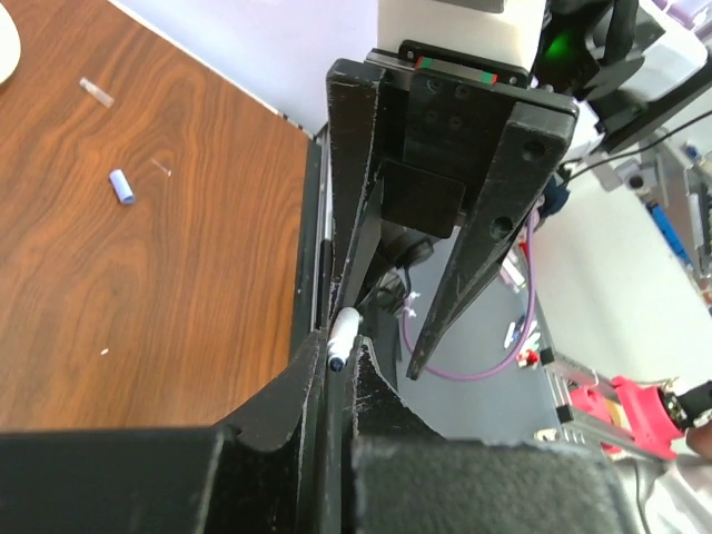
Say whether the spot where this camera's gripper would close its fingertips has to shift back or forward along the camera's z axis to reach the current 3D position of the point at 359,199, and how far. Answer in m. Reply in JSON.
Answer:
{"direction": "forward", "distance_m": 0.033}

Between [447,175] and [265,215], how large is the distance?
378mm

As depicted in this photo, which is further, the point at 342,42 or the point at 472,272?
the point at 342,42

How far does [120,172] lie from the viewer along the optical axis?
0.40 m

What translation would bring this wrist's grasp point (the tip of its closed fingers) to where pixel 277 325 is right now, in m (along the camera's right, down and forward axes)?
(-0.081, 0.033, 0.306)

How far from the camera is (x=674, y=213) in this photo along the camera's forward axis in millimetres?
693

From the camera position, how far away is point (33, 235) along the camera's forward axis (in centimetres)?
33.4

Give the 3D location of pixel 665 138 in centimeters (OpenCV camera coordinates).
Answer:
(46.9, -20.5, 66.4)

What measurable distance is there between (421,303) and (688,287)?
2.11 metres

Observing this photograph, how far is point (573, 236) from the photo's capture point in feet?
8.53

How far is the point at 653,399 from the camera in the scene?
910 millimetres

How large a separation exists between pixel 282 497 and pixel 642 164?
90.9cm

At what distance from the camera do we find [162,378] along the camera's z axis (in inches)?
13.65

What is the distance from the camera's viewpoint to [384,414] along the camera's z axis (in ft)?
0.26

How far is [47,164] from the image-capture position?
1.218 feet

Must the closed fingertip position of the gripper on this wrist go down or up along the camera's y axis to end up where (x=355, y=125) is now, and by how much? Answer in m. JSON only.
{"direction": "up", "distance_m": 0.080}

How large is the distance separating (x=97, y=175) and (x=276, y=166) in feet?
0.78

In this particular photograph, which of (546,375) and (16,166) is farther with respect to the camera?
(546,375)

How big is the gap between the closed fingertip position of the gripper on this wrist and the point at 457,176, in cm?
8.7

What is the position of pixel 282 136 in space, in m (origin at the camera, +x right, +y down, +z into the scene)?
(-0.119, -0.197, 0.637)

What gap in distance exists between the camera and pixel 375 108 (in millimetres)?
158

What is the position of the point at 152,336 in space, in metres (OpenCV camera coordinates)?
(-0.175, 0.055, 0.358)

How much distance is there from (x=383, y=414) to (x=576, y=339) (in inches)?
100.60

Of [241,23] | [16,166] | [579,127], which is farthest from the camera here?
[241,23]

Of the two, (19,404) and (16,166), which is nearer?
(19,404)

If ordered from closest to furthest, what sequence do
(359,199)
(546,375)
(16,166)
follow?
1. (359,199)
2. (16,166)
3. (546,375)

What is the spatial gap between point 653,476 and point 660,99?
2.849ft
